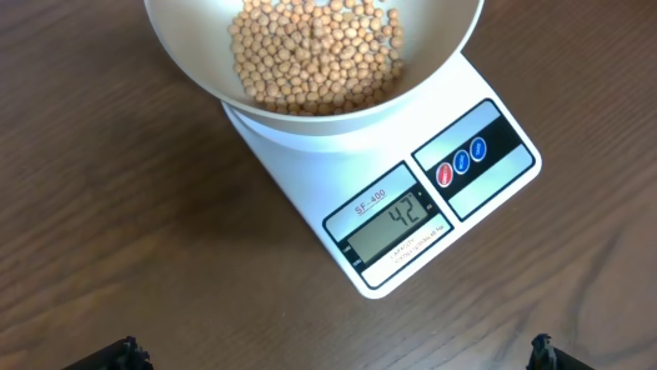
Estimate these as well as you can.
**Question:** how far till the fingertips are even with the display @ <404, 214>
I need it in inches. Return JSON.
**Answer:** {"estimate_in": 6.5}

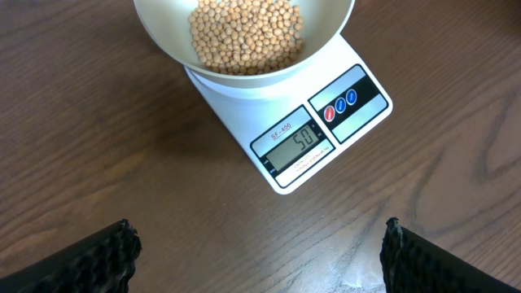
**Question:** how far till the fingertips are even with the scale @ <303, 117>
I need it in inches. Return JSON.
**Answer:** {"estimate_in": 6.9}

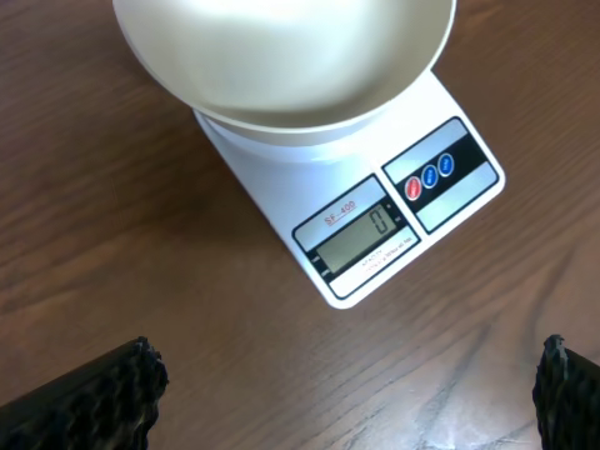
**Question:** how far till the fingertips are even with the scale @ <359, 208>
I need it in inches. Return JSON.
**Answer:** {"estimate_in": 6.7}

